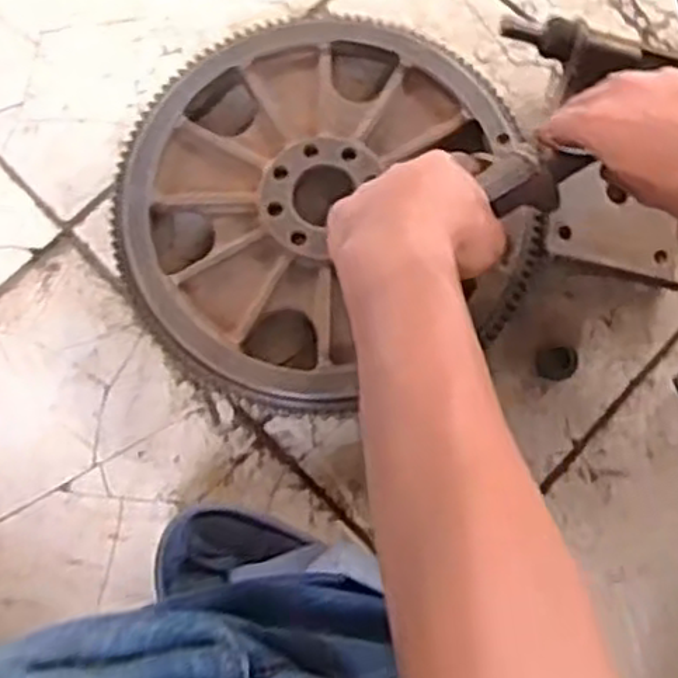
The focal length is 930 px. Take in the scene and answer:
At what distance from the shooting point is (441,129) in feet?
2.348

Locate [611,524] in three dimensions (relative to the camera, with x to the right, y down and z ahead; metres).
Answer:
(0.198, 0.131, 0.694)

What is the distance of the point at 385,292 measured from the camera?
0.393 metres

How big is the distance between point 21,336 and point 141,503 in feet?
0.535

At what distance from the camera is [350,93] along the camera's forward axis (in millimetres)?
749

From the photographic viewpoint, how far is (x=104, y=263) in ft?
2.427

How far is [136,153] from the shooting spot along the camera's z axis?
718mm

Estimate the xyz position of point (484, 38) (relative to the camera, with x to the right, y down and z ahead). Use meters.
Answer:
(0.127, -0.262, 0.778)

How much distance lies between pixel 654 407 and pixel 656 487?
0.192 ft

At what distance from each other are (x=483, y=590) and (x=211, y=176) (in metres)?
0.518

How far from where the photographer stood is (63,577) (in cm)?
69.4

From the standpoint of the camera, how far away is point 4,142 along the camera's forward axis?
2.564 feet

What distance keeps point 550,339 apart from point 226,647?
458 millimetres

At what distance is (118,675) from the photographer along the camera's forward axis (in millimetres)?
276

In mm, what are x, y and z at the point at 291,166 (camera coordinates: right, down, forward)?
(-36, -135, 706)

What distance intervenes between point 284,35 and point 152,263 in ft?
0.693

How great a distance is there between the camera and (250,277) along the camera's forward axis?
0.700 meters
